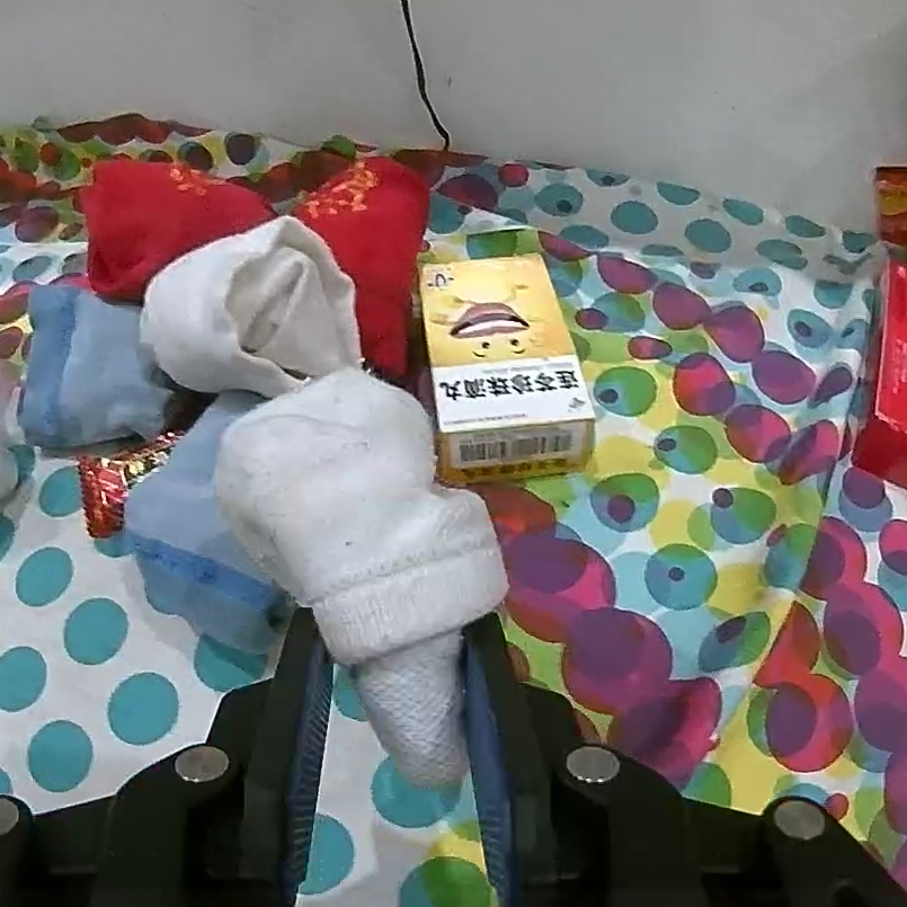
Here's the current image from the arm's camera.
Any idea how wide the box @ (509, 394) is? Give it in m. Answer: 0.050 meters
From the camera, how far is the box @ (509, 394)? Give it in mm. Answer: 219 millimeters
